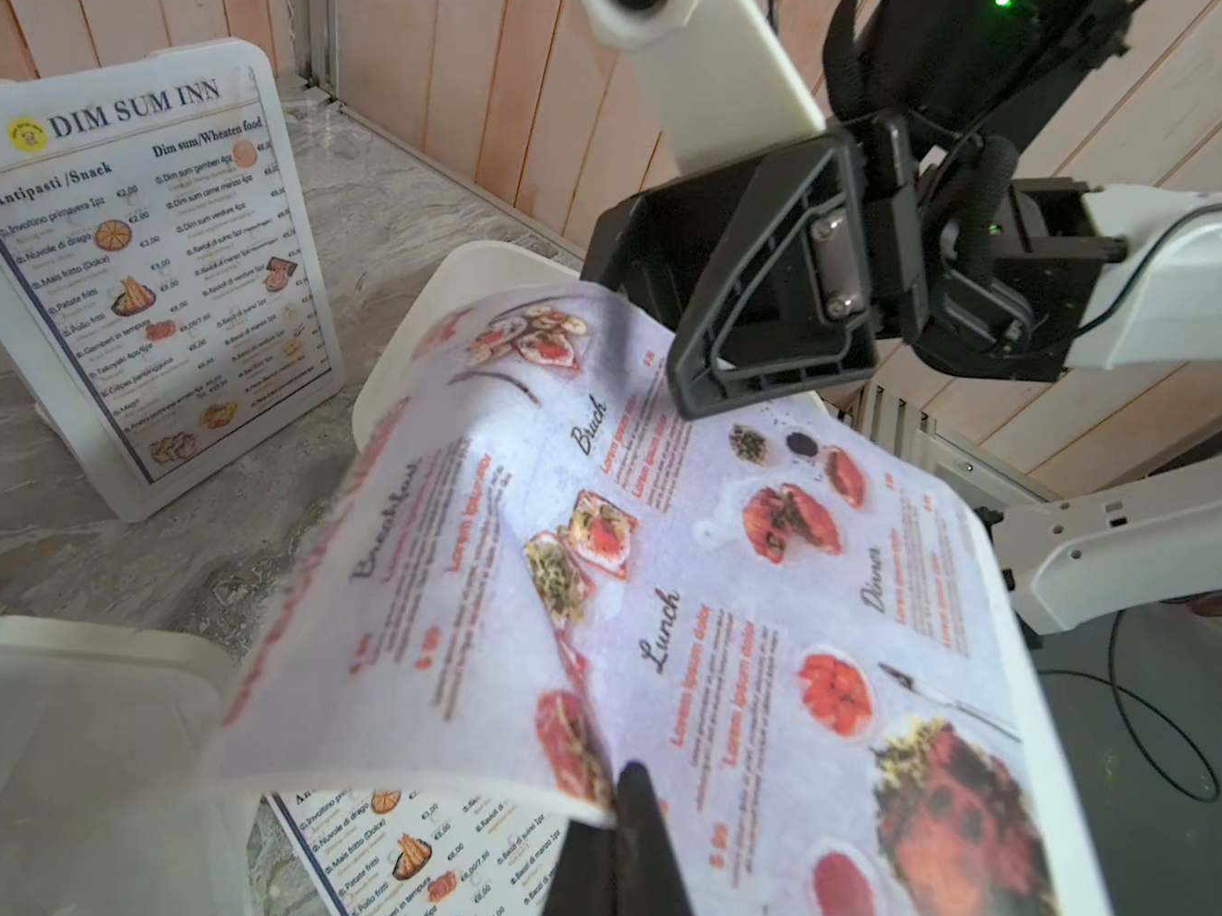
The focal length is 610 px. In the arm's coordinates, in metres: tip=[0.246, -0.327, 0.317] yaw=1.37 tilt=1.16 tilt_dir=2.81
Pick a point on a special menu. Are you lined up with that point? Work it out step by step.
Special menu: pixel (117, 179)
Where the gripper would land if lowered straight down: (444, 910)
Gap right in the picture ≈ -0.212 m
Gap up in the picture ≈ 0.253 m
Picture right, in the arm's axes = (cos(yaw), sin(yaw)) = (cos(1.37), sin(1.37)) = (0.199, 0.980)
Picture up, in the arm's axes = (-sin(yaw), cos(yaw)) = (-0.980, 0.199)
Move = gap right · picture right + gap up · picture up = -0.212 · (0.199, 0.980) + 0.253 · (-0.980, 0.199) = (-0.290, -0.157) m
Target = tip + move = (0.246, -0.327) + (-0.290, -0.157) = (-0.044, -0.484) m
Length of the move = √((-0.290)² + (-0.157)²) = 0.330 m
Lined up (within 0.02 m)? 0.330 ≥ 0.02, so no
